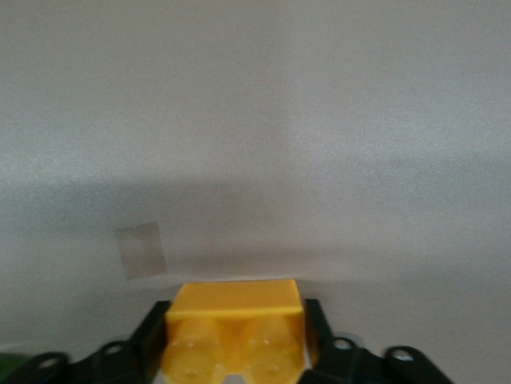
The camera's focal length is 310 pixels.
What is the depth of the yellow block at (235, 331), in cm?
14.0
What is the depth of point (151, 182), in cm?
17.0
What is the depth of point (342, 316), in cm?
17.8
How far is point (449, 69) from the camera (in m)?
0.17
